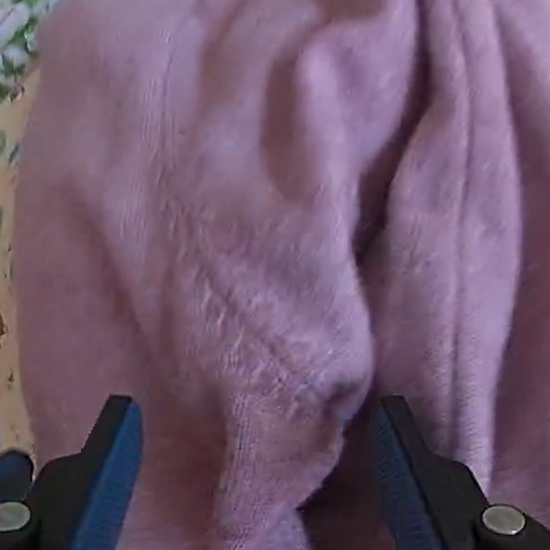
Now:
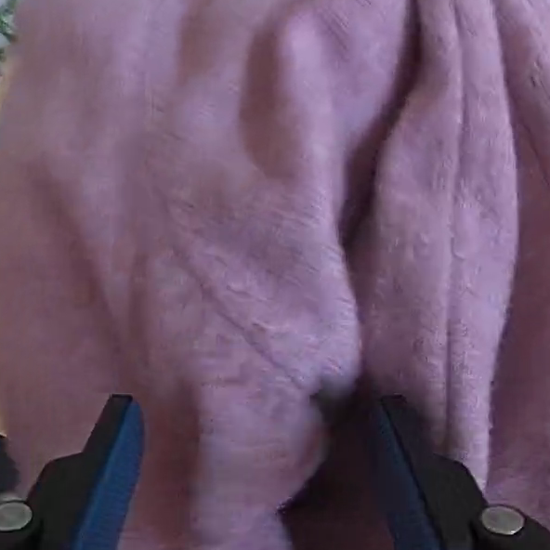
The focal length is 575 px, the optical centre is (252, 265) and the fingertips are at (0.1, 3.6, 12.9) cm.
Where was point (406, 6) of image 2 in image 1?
[415, 34]
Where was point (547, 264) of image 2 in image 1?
[548, 277]
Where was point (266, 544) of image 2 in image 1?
[285, 540]
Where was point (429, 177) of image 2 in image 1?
[437, 198]
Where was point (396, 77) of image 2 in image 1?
[405, 105]
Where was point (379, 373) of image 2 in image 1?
[390, 382]
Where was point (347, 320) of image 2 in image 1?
[360, 332]
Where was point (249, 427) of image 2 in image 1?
[270, 431]
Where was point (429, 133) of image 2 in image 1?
[437, 157]
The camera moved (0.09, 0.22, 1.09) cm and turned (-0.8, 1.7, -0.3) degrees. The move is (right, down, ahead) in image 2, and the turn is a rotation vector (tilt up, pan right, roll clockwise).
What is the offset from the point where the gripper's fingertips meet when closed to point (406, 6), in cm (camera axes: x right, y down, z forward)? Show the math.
In image 1: (415, 34)
Lens distortion: too large to triangulate
Depth by eye ≈ 13.7 cm
Right of the camera ≈ 4.1 cm
Down from the camera ≈ -6.8 cm
From the fingertips = (right, down, depth) - fingertips = (4.1, -6.8, 13.7) - (0.1, 3.6, 12.9) = (4.0, -10.4, 0.8) cm
Between the fingers? no
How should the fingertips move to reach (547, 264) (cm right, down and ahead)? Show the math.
In image 1: (548, 277)
Lens distortion: noticeable, but triangulation still works here
Without the rotation = (548, 277) rotated by (0.8, -1.7, 0.3) degrees = (527, 270)
Parallax in x = 527 - 547 = -20 px
Pixels from centre = 527 - 252 = 275 px
Depth = (focal length × move right - pixels from centre × move ahead) / parallax = (575 × 0.09 - 275 × 1.09) / (-20) = (51.75 - 299.75) / (-20) = -248 / (-20) = 12.4 cm
Right of the camera ≈ 7.0 cm
Down from the camera ≈ 0.0 cm
From the fingertips = (right, down, depth) - fingertips = (7.0, 0.0, 12.4) - (0.1, 3.6, 12.9) = (6.9, -3.6, -0.5) cm
Between the fingers? no
